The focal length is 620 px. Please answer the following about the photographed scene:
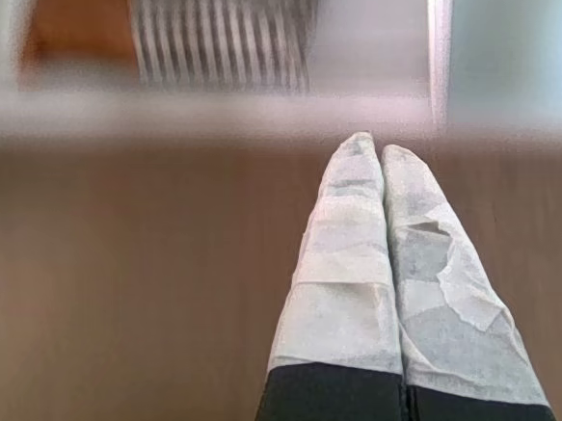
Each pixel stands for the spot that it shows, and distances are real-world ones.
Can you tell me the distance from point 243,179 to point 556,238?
46.1 centimetres

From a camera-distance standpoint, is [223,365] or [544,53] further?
[223,365]

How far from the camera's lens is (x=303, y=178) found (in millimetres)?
933

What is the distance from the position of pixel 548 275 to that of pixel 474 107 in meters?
0.27

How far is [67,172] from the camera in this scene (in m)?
1.02

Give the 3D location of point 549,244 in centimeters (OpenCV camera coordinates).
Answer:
(37.5, 4.7, 84.6)

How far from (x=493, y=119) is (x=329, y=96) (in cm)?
22.3

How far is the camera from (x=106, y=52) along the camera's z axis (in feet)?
2.71

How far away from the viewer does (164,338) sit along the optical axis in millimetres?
953

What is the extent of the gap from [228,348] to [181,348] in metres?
0.07

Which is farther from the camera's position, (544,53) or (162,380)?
(162,380)

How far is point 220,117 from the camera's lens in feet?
2.96

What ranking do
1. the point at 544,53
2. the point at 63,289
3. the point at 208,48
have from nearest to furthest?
1. the point at 544,53
2. the point at 208,48
3. the point at 63,289

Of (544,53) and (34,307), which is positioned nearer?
(544,53)

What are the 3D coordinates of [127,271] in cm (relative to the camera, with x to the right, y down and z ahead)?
(-23.4, 9.3, 97.8)

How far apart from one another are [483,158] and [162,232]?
1.617 feet

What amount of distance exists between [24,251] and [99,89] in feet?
0.96

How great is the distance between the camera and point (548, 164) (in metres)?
0.86

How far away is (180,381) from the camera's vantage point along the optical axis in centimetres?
94.1

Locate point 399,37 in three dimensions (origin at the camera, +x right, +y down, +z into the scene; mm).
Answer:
(164, -238, 843)

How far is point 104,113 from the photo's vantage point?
3.085ft

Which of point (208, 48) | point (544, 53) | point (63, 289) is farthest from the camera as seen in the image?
point (63, 289)

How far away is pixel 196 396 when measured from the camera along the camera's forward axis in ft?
3.06
